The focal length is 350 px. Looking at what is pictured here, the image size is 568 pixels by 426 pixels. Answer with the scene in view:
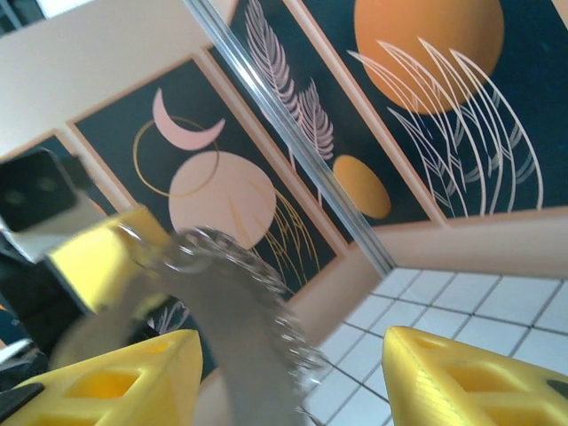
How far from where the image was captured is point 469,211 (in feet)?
2.04

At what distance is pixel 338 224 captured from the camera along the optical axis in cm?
92.6

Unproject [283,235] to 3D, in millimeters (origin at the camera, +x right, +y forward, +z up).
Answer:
(0, 874, -47)

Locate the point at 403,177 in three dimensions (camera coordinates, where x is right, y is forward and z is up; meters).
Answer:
(0.240, 0.702, 0.078)

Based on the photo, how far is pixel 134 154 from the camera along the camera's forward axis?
770mm

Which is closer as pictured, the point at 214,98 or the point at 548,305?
the point at 548,305

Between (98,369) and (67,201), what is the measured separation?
0.604ft

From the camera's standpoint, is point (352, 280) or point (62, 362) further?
point (352, 280)

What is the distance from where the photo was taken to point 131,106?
0.78 metres

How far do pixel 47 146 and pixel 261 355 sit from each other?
76.3 cm

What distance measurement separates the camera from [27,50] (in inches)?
28.04

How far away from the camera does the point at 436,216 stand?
27.38 inches

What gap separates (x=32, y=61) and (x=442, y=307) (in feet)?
3.11

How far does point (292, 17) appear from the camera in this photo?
65.5 cm

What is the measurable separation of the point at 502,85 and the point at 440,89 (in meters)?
0.09

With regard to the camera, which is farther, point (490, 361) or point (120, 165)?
point (120, 165)

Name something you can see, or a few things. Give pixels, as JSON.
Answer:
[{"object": "blurred keyring", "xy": [240, 302]}]

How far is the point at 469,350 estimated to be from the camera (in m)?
0.07
